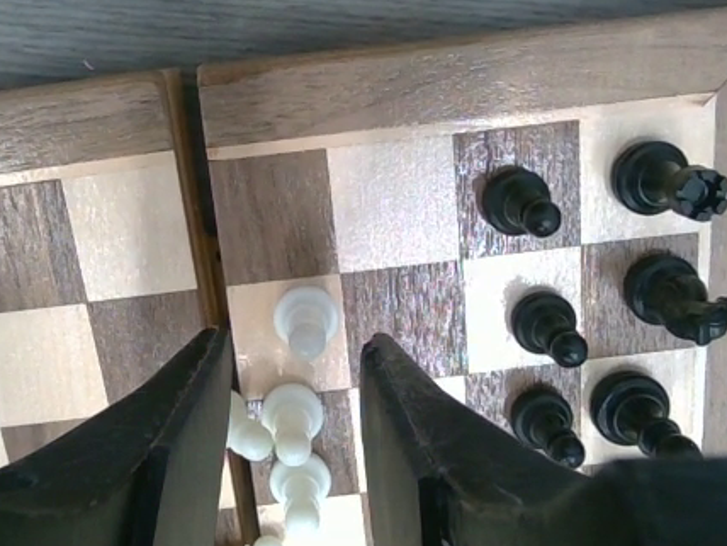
Question: How far is the spot at (192, 96) from the spot at (274, 395), in inches?
Answer: 3.1 inches

Question: depth of the spot at (259, 296)
Give it in inches.
Answer: 7.1 inches

Question: From the spot at (184, 460), how far is the spot at (214, 155), in inches?
Answer: 3.7 inches

Question: Looking at this photo, what's the depth of the spot at (214, 155), in inches?
Answer: 6.7 inches

Question: how far the spot at (226, 189) from the spot at (433, 159)
Give it in inches.
Answer: 1.9 inches

Question: How far away from the viewer does the spot at (192, 96) sit, in inches?
Answer: 7.2 inches

